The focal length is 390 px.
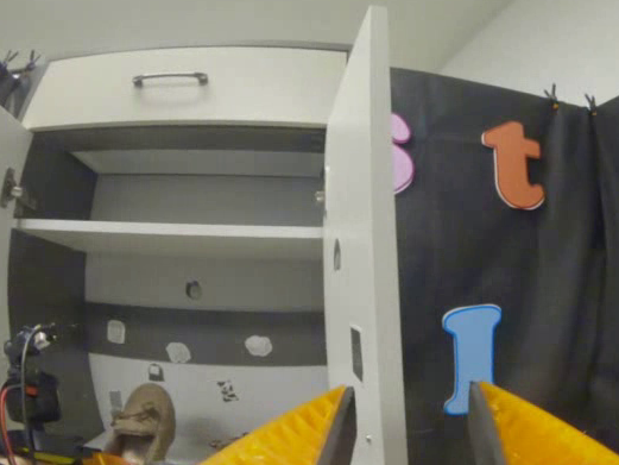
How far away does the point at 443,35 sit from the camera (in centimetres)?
193.1

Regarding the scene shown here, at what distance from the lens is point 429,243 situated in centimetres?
79.7

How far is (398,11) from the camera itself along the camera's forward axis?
1.76 metres

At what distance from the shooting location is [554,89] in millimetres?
941

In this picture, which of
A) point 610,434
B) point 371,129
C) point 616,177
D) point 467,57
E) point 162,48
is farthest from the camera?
point 467,57

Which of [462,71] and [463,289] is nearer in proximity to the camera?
[463,289]

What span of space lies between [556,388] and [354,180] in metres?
0.89

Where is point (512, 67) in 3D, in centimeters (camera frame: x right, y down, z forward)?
(94.2, -93.4, 149.5)

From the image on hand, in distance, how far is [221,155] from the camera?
61.3cm

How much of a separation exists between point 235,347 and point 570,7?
1.89 m

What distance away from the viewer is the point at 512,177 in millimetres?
840

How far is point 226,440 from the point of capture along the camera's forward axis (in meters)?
0.64

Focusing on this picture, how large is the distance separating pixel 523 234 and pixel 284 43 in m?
0.72

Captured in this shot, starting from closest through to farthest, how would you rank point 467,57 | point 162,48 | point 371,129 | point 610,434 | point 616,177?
1. point 371,129
2. point 162,48
3. point 610,434
4. point 616,177
5. point 467,57

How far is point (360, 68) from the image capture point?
0.27m

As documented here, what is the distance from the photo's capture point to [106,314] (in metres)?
0.68

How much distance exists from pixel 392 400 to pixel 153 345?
2.041 feet

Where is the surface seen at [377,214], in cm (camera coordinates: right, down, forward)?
(3.7, -1.1, 20.6)

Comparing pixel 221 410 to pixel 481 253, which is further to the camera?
pixel 481 253

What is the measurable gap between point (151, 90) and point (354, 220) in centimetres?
40.7

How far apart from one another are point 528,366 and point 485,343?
5.74 inches

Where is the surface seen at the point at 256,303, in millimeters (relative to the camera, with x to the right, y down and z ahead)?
(-105, 152, 710)

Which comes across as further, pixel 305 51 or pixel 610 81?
pixel 610 81
